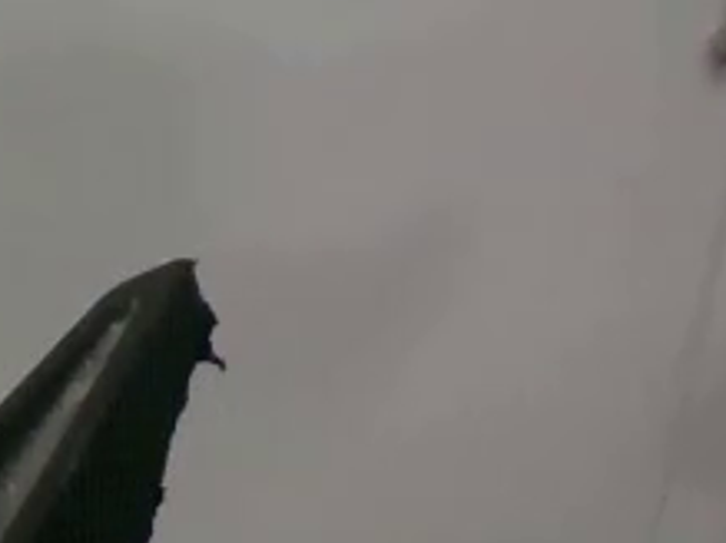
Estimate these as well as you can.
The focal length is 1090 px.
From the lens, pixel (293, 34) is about 18.3 cm away.
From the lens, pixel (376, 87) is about 19.6 cm away.
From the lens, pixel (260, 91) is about 18.5 cm away.
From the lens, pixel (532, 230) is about 23.5 cm away.
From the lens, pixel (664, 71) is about 23.2 cm away.
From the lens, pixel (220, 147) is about 18.7 cm away.
